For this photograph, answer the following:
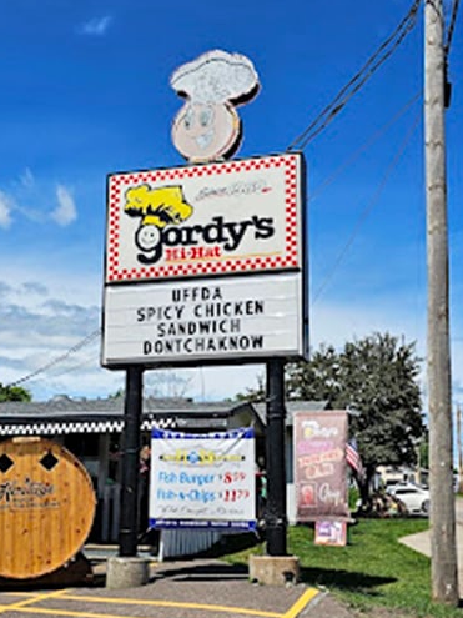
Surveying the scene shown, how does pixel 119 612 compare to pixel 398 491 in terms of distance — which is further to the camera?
pixel 398 491

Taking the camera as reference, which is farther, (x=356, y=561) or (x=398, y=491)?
(x=398, y=491)

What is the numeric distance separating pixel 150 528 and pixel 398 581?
4491 millimetres

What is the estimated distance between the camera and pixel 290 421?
25497 millimetres

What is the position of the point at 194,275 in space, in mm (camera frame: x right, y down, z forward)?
(-546, -478, 11011)

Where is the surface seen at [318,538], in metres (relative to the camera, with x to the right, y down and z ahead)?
(2.14, 5.64, 18.40)

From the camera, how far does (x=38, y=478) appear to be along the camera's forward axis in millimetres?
10297

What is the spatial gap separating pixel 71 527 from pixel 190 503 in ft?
5.59

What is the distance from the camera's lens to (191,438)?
11.0 meters

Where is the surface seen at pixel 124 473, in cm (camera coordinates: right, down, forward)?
(-154, 237, 1075)

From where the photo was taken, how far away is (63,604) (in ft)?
28.6

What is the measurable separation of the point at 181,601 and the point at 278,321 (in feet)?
12.8

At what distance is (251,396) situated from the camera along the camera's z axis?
44.4 metres

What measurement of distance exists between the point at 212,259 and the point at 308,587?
15.5ft

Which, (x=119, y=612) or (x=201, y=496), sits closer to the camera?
(x=119, y=612)

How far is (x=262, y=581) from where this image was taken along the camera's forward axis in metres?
10.1

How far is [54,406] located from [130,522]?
10529 millimetres

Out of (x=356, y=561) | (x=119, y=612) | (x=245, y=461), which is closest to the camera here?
(x=119, y=612)

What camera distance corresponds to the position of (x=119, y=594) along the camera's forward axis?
9420mm

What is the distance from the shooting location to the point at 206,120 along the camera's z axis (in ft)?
37.8

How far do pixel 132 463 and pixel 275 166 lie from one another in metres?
4.72

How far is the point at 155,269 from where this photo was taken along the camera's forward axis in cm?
1120

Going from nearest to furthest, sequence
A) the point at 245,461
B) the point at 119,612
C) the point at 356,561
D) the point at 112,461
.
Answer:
the point at 119,612 < the point at 245,461 < the point at 356,561 < the point at 112,461
